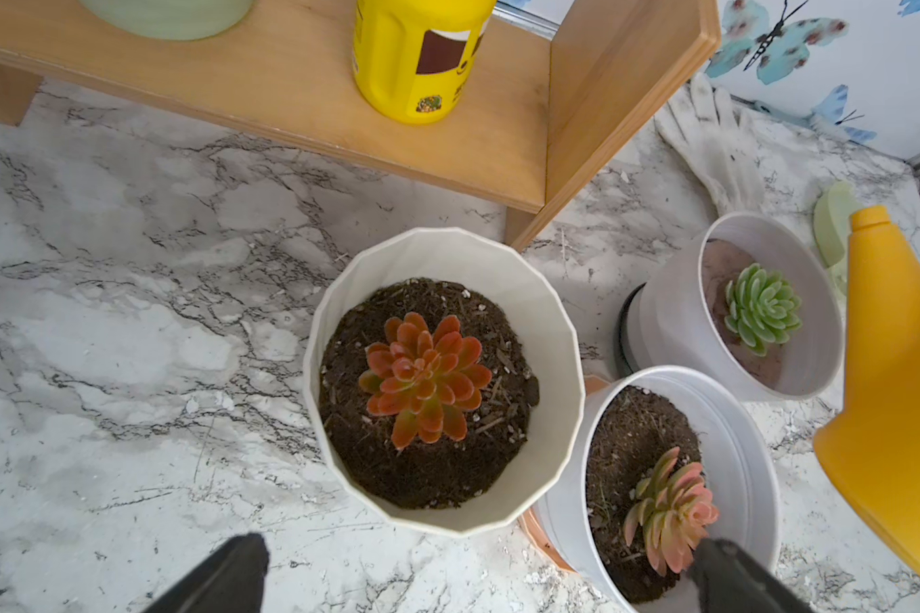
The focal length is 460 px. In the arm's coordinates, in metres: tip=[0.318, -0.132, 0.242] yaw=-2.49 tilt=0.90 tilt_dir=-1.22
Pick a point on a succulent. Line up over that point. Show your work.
Succulent: pixel (425, 377)
Going straight down, the gripper lands at: (390, 529)
Offset right in the image ≈ 0.015 m
Offset up in the image ≈ 0.063 m
Image right, in the arm's axes = (cos(yaw), sin(yaw)) = (cos(-2.49), sin(-2.49)) = (-0.795, -0.606)
Image up, in the arm's axes = (-sin(yaw), cos(yaw)) = (0.606, -0.795)
Move = offset right × image right + offset up × image up = 0.015 × (-0.795, -0.606) + 0.063 × (0.606, -0.795) = (0.026, -0.059) m
Goal = tip + move = (0.318, -0.132) + (0.026, -0.059) = (0.344, -0.191) m
Length of the move = √(0.026² + (-0.059)²) = 0.064 m
Lined up before the move (within 0.02 m)? 0.064 ≥ 0.02, so no
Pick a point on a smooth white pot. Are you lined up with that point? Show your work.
Smooth white pot: pixel (443, 254)
Going straight down, the gripper lands at: (390, 529)
Offset right in the image ≈ 0.023 m
Offset up in the image ≈ 0.129 m
Image right, in the arm's axes = (cos(yaw), sin(yaw)) = (cos(-2.49), sin(-2.49)) = (-0.795, -0.606)
Image up, in the arm's axes = (-sin(yaw), cos(yaw)) = (0.606, -0.795)
Move = offset right × image right + offset up × image up = 0.023 × (-0.795, -0.606) + 0.129 × (0.606, -0.795) = (0.060, -0.116) m
Goal = tip + move = (0.318, -0.132) + (0.060, -0.116) = (0.378, -0.248) m
Length of the move = √(0.060² + (-0.116)²) = 0.131 m
Lined up (within 0.02 m)? 0.131 ≥ 0.02, so no
